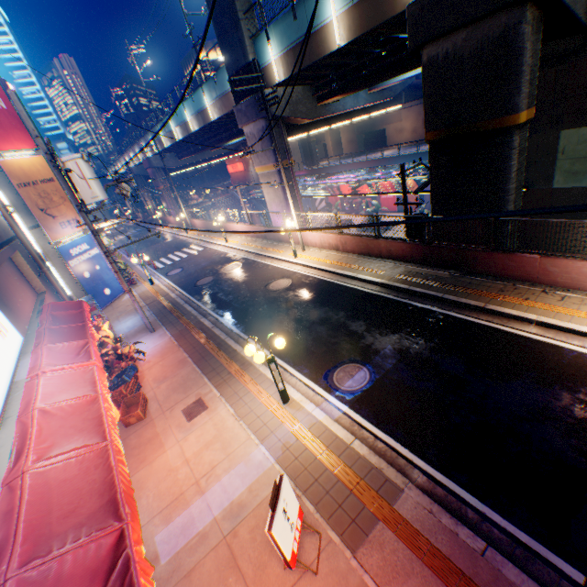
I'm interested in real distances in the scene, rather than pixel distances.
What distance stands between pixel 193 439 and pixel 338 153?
7485cm

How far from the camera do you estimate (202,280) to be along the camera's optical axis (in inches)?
766

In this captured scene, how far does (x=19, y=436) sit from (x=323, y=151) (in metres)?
82.5

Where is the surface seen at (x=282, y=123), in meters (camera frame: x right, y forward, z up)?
(-0.71, 19.69, 11.41)

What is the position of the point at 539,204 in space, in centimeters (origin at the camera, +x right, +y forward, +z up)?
(1497, 1784, 538)

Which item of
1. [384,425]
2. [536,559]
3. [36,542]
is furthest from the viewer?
[384,425]

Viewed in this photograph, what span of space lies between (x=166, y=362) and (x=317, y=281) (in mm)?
7814

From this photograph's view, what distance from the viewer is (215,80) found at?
22.2 metres

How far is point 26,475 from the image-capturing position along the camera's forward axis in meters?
3.33

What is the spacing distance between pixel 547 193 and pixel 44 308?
81.7 feet

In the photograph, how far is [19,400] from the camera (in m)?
4.81

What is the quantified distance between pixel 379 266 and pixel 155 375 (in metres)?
10.7

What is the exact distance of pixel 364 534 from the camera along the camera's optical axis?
17.0ft

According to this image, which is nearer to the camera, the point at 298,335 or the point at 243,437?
the point at 243,437

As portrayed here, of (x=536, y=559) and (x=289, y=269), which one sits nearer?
(x=536, y=559)

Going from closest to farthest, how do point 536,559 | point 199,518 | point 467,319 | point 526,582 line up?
point 526,582
point 536,559
point 199,518
point 467,319

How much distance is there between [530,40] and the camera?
28.9 ft

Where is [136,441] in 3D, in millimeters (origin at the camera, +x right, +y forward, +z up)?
(-4509, 8414, -4246)

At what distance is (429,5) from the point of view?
9750 millimetres

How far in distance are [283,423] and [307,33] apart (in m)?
8.31

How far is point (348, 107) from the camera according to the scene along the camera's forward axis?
22031 mm

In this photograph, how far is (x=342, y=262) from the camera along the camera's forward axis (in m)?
15.5

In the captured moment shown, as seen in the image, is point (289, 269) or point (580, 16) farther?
point (289, 269)
